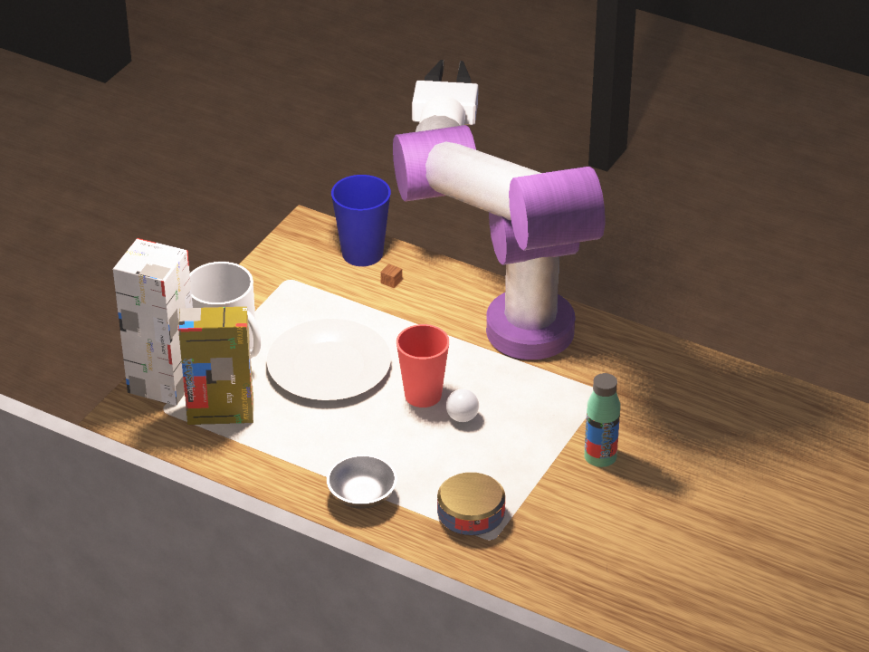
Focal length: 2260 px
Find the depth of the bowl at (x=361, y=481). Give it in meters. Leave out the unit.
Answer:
2.87
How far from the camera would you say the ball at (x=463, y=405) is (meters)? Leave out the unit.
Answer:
2.93
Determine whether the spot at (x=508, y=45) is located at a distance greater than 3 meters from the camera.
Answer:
yes
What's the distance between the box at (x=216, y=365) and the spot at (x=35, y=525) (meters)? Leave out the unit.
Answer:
0.38
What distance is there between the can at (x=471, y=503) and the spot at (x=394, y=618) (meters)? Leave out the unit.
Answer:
0.44
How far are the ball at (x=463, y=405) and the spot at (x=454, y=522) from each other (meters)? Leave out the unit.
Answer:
0.20
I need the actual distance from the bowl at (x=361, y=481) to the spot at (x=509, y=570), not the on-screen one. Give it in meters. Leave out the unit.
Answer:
0.24
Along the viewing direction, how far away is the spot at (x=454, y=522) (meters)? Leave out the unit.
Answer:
2.79
